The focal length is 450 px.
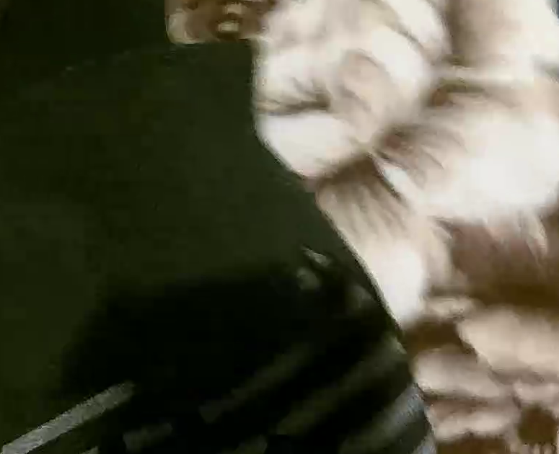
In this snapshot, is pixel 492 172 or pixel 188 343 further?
pixel 492 172

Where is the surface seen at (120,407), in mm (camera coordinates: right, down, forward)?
(-44, 47, 107)

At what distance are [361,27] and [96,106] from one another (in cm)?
10.4

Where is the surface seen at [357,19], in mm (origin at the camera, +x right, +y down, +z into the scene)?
(30, -87, 166)

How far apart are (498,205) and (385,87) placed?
2.42 inches

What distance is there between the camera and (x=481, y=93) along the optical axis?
0.517 feet

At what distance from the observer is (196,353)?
0.355 feet

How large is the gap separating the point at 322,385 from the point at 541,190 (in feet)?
0.38

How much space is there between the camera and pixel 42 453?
0.337 ft

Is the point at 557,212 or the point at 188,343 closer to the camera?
the point at 188,343

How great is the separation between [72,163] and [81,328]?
0.172 ft

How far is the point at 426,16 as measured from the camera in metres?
0.16

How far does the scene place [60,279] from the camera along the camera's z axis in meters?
0.12

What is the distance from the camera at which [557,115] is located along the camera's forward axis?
152 mm

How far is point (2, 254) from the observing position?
121 millimetres

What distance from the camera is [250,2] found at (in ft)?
0.57

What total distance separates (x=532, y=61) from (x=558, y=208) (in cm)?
6.3

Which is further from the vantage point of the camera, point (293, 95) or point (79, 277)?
point (293, 95)

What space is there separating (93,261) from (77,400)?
3.9cm

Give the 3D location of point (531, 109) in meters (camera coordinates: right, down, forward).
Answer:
(0.098, -0.053, 0.154)

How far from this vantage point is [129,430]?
4.14 inches
